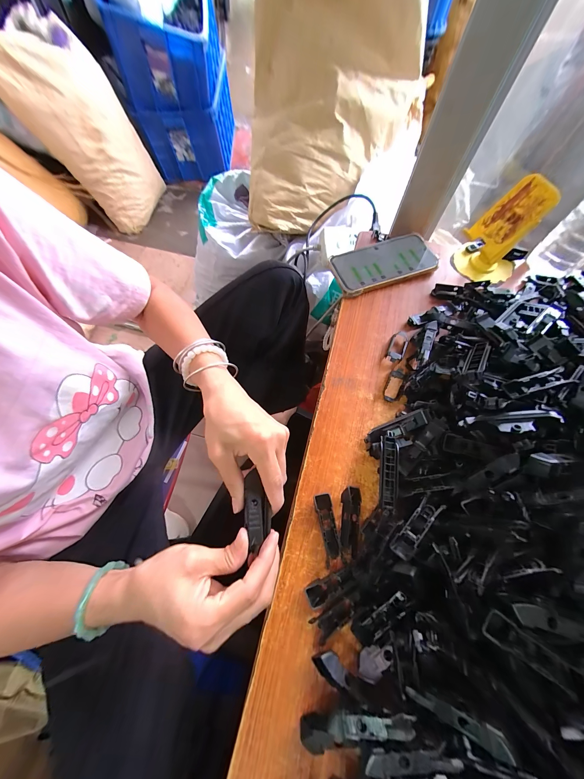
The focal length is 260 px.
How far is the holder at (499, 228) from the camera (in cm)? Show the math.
Edge pixels: (539, 173), (469, 280)
Actual size parallel to the image plane ≈ 18.9 cm
Size in pixels = √((539 − 469)² + (280 − 173)²) = 128 px
Distance from the camera = focal length × actual size ÷ size in pixels = 260 × 18.9 ÷ 128 = 38.4 cm
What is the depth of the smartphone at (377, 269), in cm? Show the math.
Edge pixels: (335, 279), (430, 249)
Actual size parallel to the image plane ≈ 16.2 cm
Size in pixels = √((430 − 335)² + (279 − 249)²) = 100 px
Distance from the camera = focal length × actual size ÷ size in pixels = 260 × 16.2 ÷ 100 = 42.1 cm
